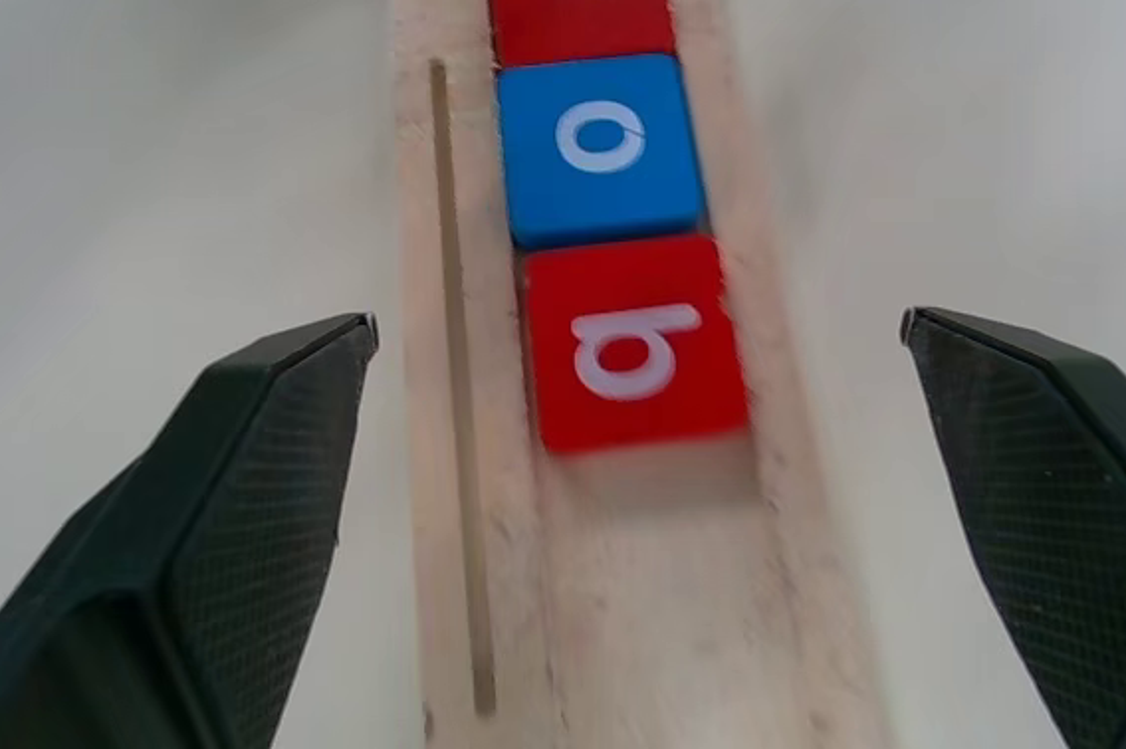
The red square tile @ x=631, y=341 is approximately 3.0 centimetres in width.
The breadth of the blue square tile @ x=597, y=129 is about 3.1 centimetres.
The red square tile @ x=631, y=341 and the blue square tile @ x=597, y=129 are 3.7 centimetres apart.
